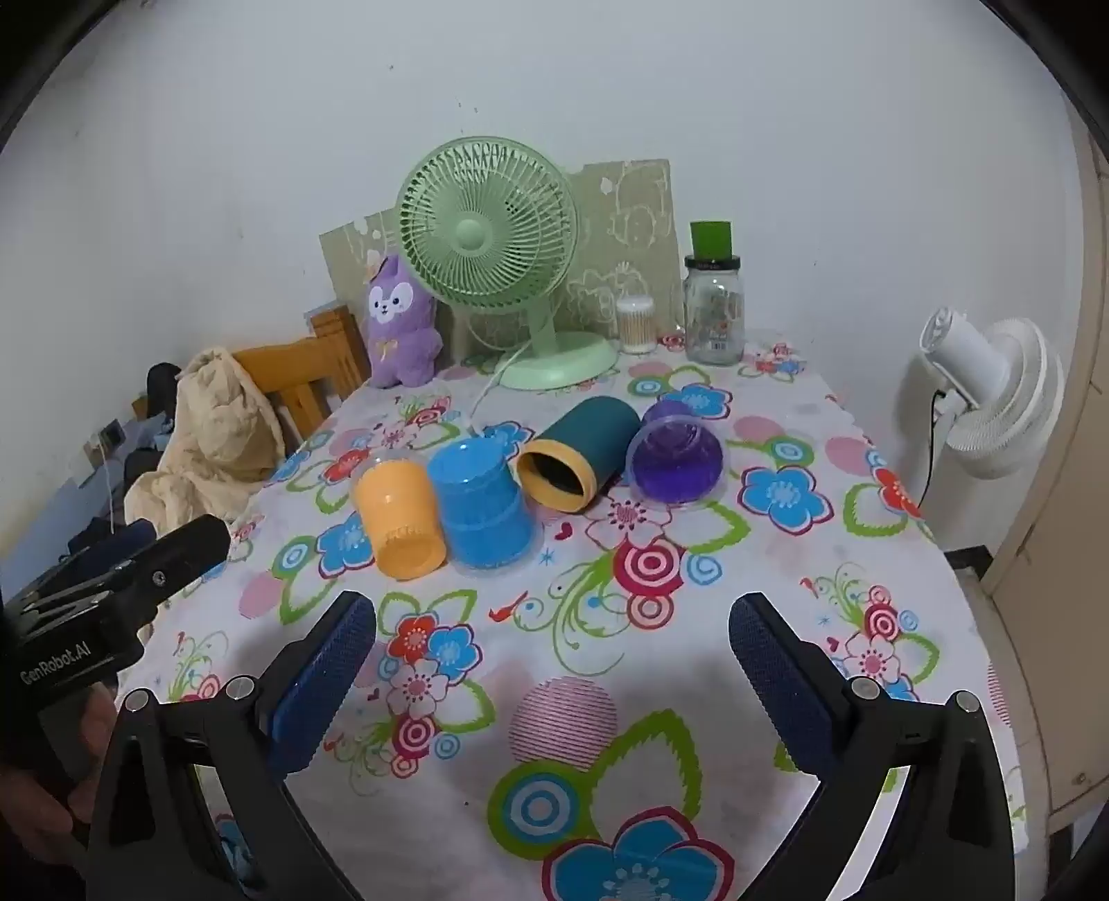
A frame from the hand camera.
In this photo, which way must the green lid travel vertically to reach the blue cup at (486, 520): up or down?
down
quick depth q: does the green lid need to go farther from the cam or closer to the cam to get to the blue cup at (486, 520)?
closer
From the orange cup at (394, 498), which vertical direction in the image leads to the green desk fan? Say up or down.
up
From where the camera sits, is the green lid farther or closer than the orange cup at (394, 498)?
farther
